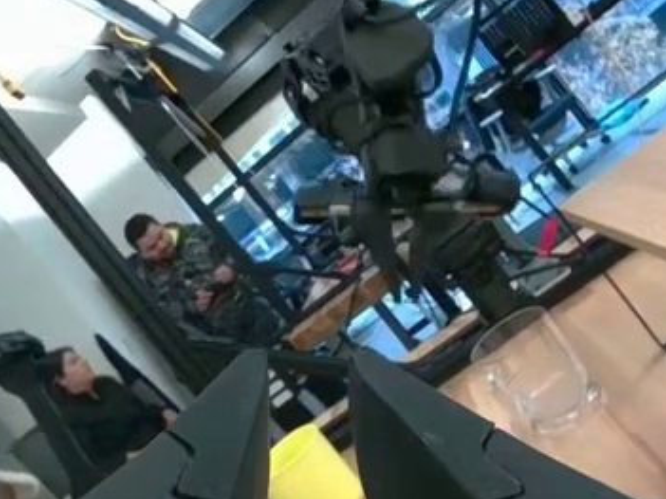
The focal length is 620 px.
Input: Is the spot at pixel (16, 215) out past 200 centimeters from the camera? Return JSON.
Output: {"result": true}
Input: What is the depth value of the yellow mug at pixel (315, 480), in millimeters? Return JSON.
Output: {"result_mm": 607}
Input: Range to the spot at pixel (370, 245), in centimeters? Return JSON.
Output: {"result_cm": 52.1}
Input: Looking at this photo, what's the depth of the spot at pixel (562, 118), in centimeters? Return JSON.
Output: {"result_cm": 391.5}
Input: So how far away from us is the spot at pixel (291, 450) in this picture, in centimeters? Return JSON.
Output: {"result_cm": 65.3}
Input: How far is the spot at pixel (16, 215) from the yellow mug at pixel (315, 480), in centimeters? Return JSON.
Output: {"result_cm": 358.8}
